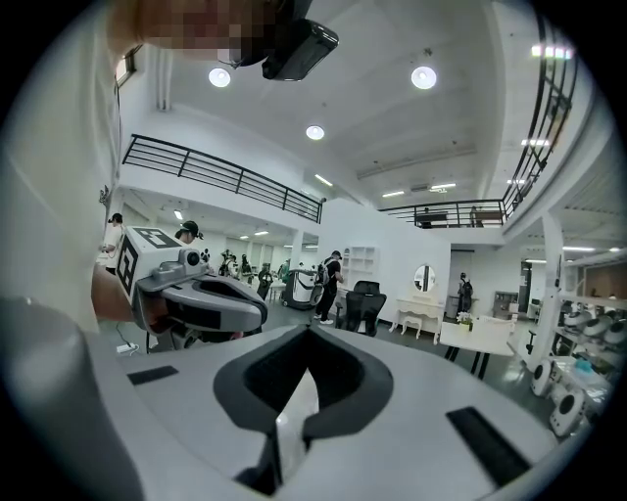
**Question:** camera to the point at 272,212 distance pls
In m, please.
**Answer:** 3.912 m.

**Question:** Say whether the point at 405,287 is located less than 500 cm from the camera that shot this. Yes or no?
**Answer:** Yes.

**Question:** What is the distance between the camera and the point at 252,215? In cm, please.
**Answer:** 360.8 cm.

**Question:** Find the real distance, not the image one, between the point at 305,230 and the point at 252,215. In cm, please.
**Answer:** 171.0 cm.

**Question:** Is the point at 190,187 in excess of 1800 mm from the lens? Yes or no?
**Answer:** Yes.

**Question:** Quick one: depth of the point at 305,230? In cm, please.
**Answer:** 466.3 cm.

